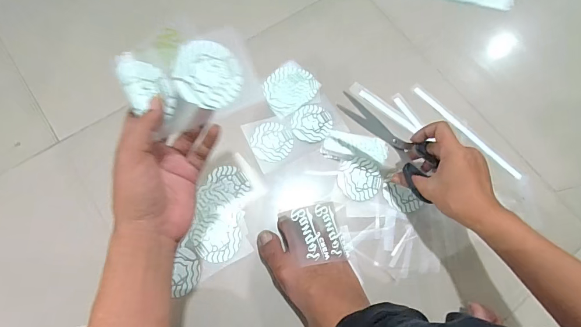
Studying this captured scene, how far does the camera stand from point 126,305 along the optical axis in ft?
1.020

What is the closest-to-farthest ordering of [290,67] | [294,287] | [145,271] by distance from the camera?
[145,271] → [294,287] → [290,67]

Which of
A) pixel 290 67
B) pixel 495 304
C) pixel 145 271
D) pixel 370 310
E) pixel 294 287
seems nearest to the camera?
pixel 145 271

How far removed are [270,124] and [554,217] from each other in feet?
1.542

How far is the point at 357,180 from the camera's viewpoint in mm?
572

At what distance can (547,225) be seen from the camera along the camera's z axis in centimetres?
56.8

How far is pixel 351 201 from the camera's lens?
22.33 inches

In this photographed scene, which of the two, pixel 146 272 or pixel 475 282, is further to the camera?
pixel 475 282

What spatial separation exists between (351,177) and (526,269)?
0.254m

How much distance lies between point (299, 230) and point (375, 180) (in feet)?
0.491

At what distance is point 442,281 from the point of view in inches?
21.10

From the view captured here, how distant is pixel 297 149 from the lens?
591 millimetres

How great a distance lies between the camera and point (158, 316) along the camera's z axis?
1.073ft

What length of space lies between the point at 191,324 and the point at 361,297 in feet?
0.764

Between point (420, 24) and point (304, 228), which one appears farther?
point (420, 24)

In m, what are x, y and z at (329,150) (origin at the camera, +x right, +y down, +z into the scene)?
(0.062, -0.021, 0.588)

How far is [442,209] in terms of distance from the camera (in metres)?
0.485

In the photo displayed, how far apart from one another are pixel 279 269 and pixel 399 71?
1.292 feet

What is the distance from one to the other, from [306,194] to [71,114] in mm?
401

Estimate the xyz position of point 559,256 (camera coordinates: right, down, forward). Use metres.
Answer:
(0.276, 0.096, 0.377)

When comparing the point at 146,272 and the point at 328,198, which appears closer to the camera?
the point at 146,272

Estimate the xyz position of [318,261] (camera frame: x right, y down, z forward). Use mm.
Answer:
(37, 132, 495)

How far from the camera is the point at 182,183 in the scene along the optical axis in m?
0.384
